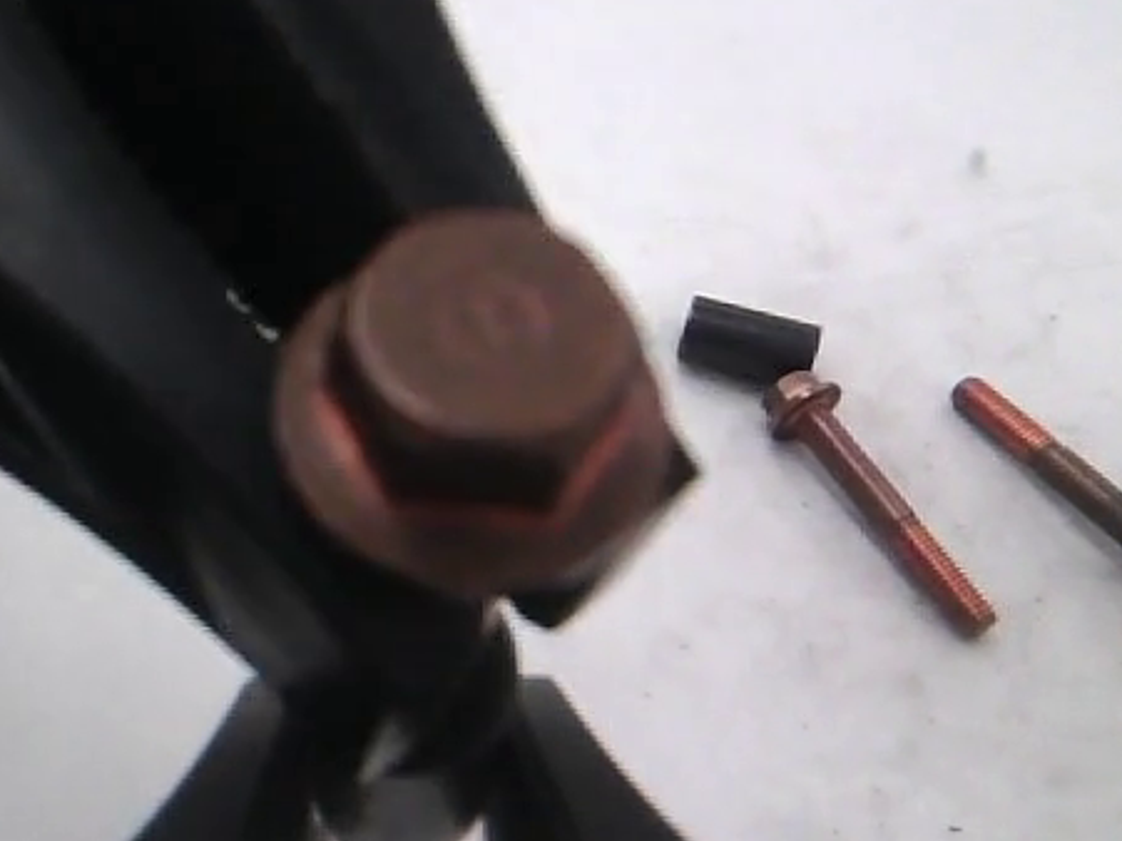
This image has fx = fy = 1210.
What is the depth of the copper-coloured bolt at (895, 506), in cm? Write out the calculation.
True span ≈ 7.2 cm
Opposite edges: (779, 383), (994, 611)
Apparent span = √((994 − 779)² + (611 − 383)²) = 313 px
Distance = focal length × true span ÷ apparent span = 1210 × 7.2 ÷ 313 = 27.8 cm
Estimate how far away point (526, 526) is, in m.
0.068
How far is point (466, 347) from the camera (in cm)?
6.9
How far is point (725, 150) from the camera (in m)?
0.390
